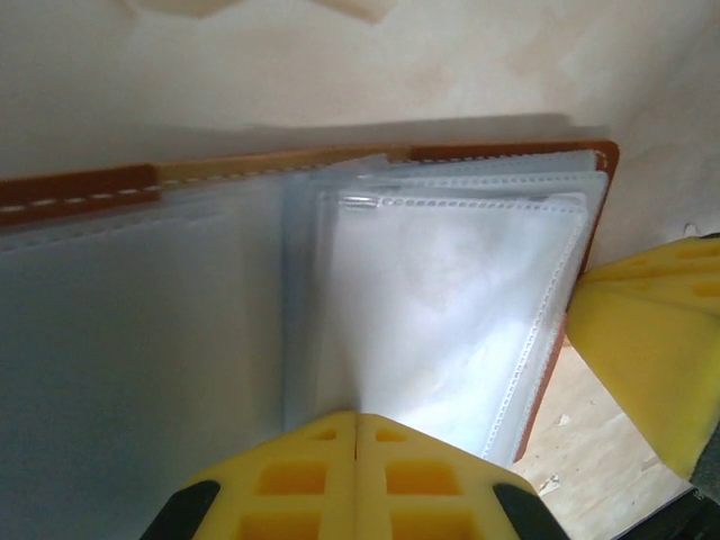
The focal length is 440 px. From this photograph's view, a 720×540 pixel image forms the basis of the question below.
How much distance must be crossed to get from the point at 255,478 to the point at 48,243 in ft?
0.147

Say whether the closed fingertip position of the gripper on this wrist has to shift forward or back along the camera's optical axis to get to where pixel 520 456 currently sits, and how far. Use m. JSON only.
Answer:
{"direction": "forward", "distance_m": 0.063}

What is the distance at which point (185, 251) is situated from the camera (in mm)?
70

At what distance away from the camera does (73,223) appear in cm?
6.1

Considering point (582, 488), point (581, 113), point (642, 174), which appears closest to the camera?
point (581, 113)

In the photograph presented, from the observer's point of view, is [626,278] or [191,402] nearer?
[191,402]

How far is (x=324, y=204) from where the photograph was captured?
0.072 metres

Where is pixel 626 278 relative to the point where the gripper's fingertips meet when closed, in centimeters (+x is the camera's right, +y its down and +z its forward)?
(6.4, -3.3, 1.0)

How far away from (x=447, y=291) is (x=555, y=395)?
9.1 cm

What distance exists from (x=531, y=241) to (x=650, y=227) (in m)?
0.068

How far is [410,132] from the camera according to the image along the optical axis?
3.14 inches

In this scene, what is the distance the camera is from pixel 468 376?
103 millimetres

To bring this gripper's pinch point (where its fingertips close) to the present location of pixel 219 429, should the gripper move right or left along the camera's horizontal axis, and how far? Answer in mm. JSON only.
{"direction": "left", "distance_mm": 28}

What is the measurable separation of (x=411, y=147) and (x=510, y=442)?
9.8 cm

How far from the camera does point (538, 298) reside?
0.332 feet

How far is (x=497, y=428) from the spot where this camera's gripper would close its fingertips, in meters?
0.049

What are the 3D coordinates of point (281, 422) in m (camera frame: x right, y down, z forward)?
(-0.015, 0.032, 0.096)

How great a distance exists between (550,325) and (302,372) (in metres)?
0.064

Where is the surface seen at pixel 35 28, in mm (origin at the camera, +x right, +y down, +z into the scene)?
(-37, -28, 51)

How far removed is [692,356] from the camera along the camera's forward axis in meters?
0.080

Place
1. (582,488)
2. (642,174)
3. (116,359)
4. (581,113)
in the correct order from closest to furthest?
(116,359)
(581,113)
(642,174)
(582,488)

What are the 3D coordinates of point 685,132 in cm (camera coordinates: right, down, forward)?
(9.1, -3.9, 11.9)

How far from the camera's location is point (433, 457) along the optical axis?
0.071 metres

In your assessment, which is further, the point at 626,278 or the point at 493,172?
the point at 626,278

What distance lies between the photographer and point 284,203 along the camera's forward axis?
0.244 ft

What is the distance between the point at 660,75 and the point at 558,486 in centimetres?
16.7
